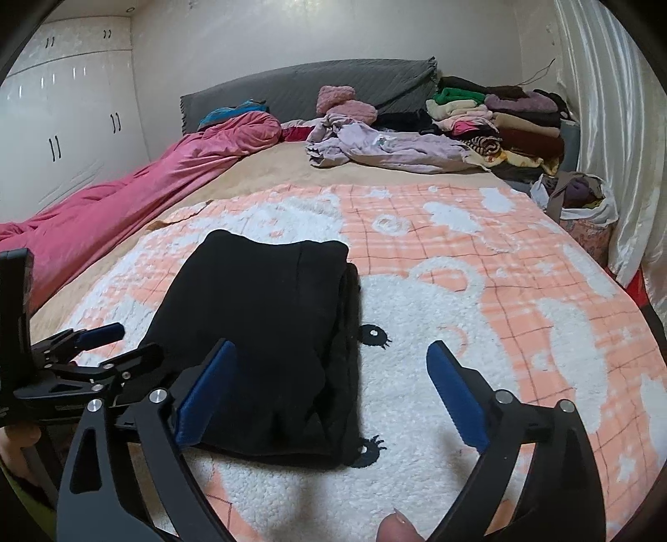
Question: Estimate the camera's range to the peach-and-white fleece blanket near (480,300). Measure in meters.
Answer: Approx. 0.247 meters

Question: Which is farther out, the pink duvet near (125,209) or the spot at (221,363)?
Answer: The pink duvet near (125,209)

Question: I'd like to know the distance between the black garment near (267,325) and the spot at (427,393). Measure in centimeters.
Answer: Approx. 13.5 centimeters

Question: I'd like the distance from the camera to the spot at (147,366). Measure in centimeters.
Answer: Approx. 13.5 centimeters

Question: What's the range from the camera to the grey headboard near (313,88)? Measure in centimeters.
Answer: Approx. 154.8 centimeters

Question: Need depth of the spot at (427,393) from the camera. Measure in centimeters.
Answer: Approx. 17.5 centimeters

